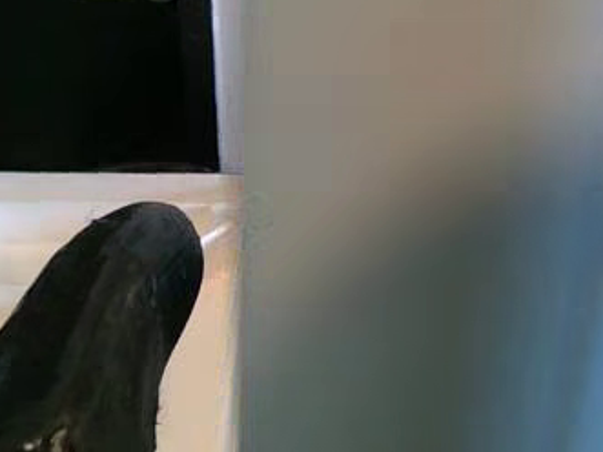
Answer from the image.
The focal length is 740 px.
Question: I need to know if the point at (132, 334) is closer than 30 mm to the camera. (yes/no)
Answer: No.

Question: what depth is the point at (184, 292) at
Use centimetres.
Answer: 8.9 cm.

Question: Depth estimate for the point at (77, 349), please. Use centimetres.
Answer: 6.7 cm.

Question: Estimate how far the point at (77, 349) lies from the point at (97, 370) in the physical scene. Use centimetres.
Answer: 0.3 cm.

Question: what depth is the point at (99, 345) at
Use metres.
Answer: 0.068 m.

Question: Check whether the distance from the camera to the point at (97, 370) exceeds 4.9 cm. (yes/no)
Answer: Yes.

